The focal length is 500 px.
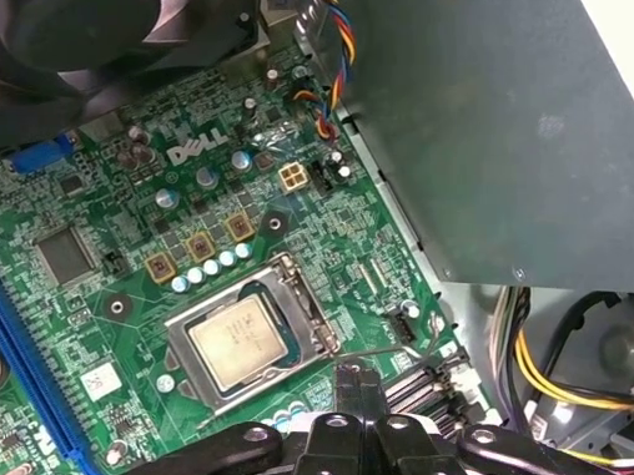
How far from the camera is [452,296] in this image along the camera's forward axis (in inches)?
9.53

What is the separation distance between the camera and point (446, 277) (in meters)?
0.232

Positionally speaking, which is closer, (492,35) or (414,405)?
(492,35)

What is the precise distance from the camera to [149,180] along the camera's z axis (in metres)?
0.215

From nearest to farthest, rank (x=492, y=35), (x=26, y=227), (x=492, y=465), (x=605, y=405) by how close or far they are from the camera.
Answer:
(x=492, y=465) < (x=492, y=35) < (x=605, y=405) < (x=26, y=227)

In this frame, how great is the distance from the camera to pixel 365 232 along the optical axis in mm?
228

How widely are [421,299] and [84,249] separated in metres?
0.149

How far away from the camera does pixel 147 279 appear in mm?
213

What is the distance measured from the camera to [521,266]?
163 millimetres

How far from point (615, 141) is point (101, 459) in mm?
215

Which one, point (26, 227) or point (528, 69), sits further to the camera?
point (26, 227)

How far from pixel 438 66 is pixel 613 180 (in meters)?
0.064

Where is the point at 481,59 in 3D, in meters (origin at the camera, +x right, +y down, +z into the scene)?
(0.043, -0.047, 0.128)

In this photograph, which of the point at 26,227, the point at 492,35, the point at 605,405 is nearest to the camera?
the point at 492,35

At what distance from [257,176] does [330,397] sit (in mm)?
104

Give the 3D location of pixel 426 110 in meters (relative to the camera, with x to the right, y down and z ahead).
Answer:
(0.038, -0.044, 0.170)

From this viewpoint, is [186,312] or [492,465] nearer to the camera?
[492,465]

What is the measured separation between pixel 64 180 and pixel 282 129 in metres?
0.095

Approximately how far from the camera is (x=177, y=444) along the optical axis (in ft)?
0.688

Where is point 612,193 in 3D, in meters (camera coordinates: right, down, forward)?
(0.067, -0.010, 0.109)

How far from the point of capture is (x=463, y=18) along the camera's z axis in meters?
0.127

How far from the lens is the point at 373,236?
0.750 ft

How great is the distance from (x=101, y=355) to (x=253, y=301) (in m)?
0.067
